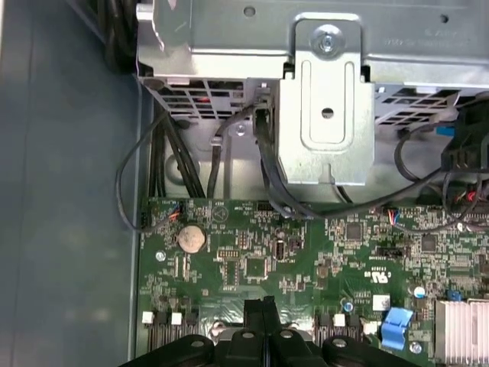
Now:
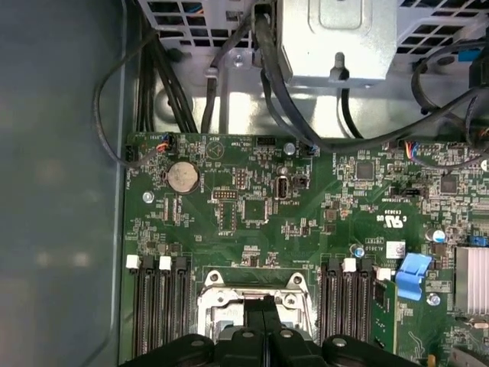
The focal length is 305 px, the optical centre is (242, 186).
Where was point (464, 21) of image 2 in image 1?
[437, 110]
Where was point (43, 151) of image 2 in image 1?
[79, 245]
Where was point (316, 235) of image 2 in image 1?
[310, 289]
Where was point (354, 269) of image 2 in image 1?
[343, 324]
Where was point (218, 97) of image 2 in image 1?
[222, 162]
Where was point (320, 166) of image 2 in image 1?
[314, 227]
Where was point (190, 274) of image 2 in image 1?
[198, 326]
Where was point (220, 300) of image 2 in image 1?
hidden
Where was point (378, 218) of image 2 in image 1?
[365, 274]
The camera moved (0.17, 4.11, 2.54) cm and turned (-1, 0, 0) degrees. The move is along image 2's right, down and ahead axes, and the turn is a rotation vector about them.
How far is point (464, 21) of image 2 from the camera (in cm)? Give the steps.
Match in image 1: (437, 110)
Lens distortion: small
Corrected for the turn = (437, 110) rotated by (1, 0, 0) degrees = (438, 104)
Shift in y = 104 − 21 = 83 px
Pixels from centre = 104 − 186 = -82 px
Depth = (focal length × move down − pixels from centre × move ahead) / shift = (305 × 4.11 − (-82) × 2.54) / 83 = (1253.55 − (-208.28)) / 83 = 1461.83 / 83 = 17.6 cm
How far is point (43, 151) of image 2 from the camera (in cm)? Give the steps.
Match in image 1: (79, 245)
Lens distortion: small
Corrected for the turn = (79, 245) rotated by (1, 0, 0) degrees = (80, 239)
Shift in y = 239 − 151 = 88 px
Pixels from centre = 239 − 186 = 53 px
Depth = (focal length × move down − pixels from centre × move ahead) / shift = (305 × 4.11 − 53 × 2.54) / 88 = (1253.55 − 134.62) / 88 = 1118.93 / 88 = 12.7 cm
